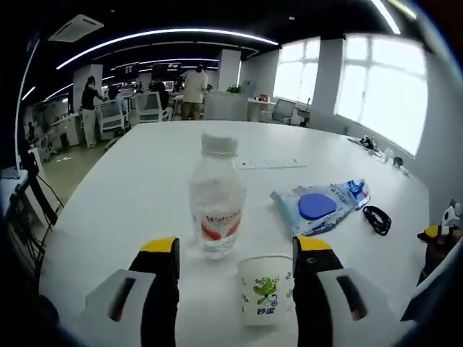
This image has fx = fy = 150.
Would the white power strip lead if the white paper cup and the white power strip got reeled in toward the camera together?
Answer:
no
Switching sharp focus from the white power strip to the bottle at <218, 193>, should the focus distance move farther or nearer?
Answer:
nearer
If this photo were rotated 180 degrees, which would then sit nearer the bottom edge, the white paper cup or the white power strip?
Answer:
the white power strip
